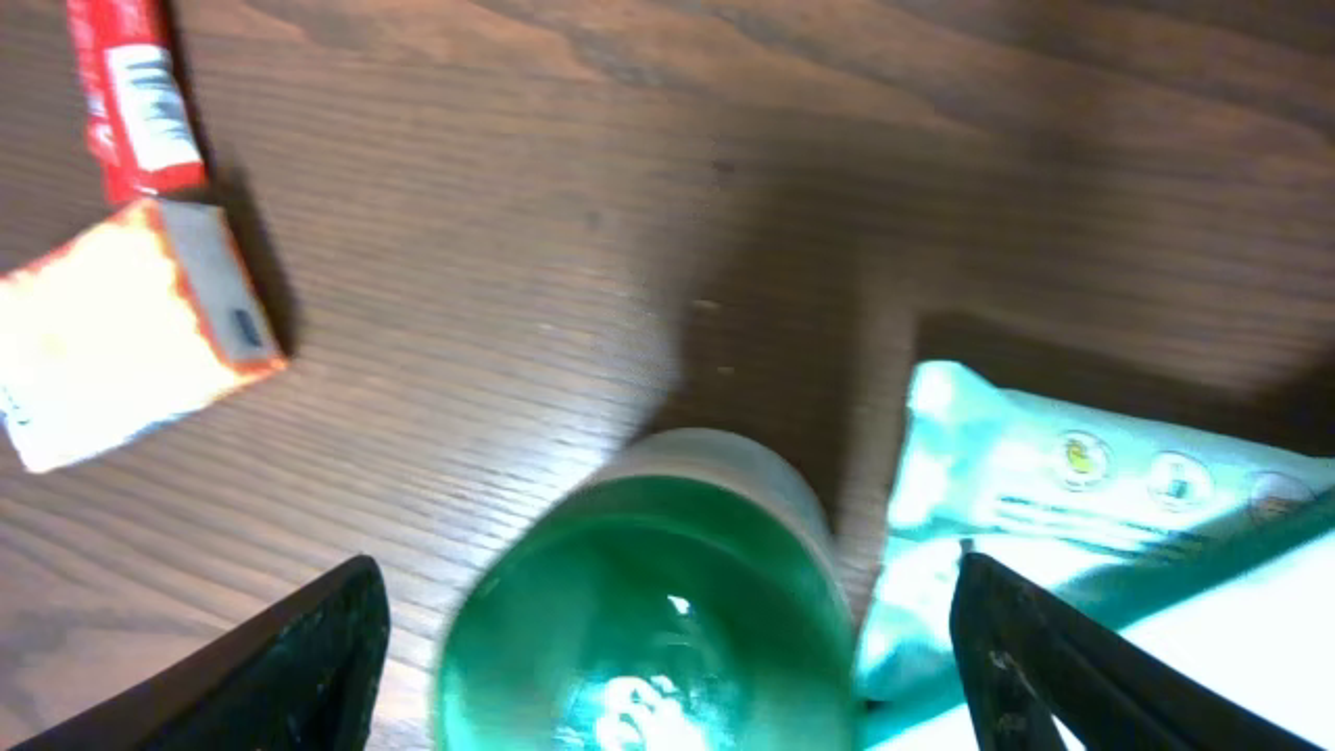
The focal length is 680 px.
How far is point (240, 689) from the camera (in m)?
0.063
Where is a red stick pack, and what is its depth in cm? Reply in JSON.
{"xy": [140, 138], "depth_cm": 19.5}
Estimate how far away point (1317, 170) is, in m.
0.151
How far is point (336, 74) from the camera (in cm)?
19.3
